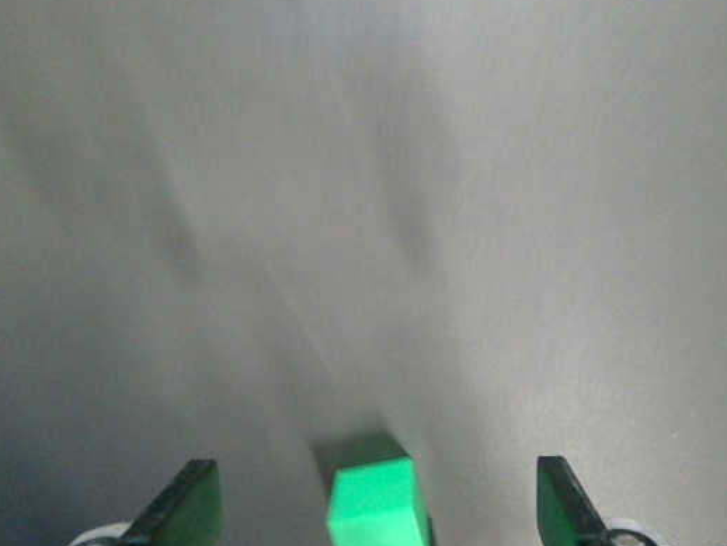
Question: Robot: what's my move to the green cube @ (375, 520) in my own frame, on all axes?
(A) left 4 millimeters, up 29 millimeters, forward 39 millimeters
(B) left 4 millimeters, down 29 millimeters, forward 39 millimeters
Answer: (B)

